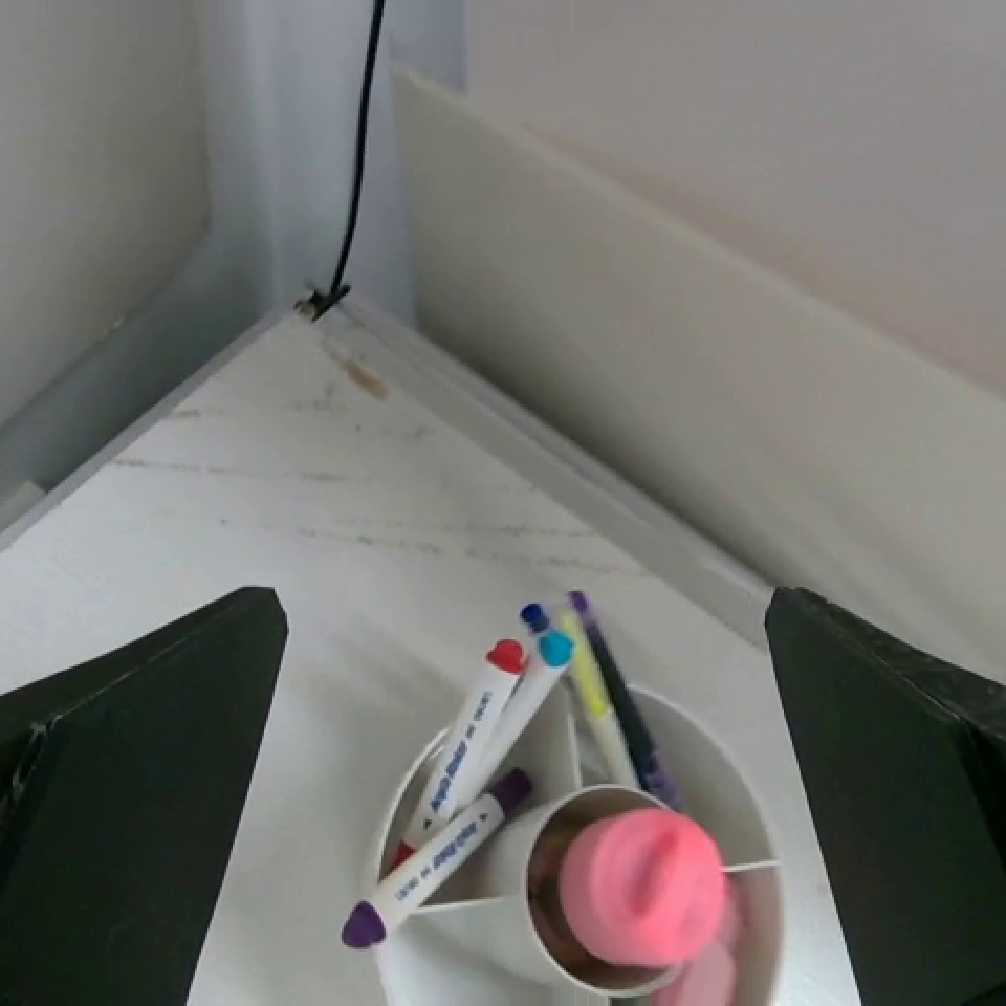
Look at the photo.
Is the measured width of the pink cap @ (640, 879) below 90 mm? yes
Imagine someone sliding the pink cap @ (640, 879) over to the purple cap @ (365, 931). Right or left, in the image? left
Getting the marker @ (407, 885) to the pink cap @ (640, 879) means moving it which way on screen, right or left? right
